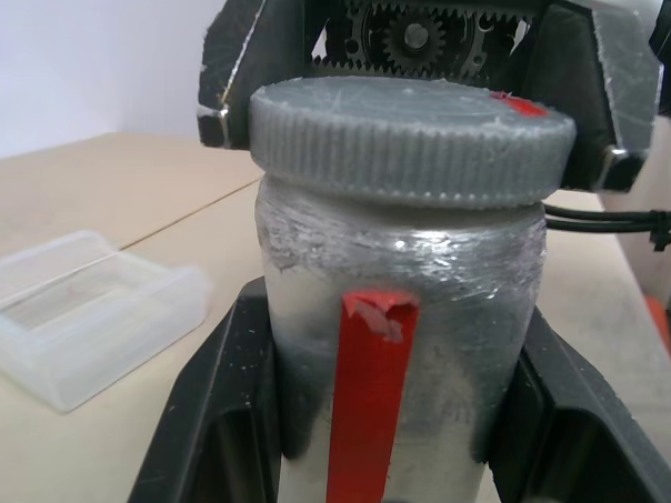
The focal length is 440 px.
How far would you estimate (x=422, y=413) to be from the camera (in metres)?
0.062

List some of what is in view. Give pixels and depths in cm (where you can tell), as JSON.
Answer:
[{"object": "silvery-grey jar", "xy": [441, 312], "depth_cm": 5.6}, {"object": "box", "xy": [81, 312]}]

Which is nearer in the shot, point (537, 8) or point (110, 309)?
point (537, 8)

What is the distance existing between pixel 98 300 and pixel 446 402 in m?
0.277

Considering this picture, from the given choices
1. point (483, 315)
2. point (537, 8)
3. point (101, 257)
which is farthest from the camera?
point (101, 257)

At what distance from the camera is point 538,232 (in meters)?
0.060

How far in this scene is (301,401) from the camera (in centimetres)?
6.7

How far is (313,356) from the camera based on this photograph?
0.205ft

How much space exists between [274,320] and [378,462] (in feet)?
0.087

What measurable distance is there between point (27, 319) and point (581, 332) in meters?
0.334

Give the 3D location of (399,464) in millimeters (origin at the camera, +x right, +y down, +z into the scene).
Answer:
(10, 33, 66)

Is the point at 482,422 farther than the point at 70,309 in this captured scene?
No

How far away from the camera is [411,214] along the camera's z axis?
5.4 centimetres

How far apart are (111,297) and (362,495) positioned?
265 millimetres

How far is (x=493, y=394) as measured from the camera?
0.211ft

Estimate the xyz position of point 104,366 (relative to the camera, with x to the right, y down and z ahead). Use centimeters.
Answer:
(-11.4, 5.7, 21.3)

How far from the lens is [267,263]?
0.064 meters

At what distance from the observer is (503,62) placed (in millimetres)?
102
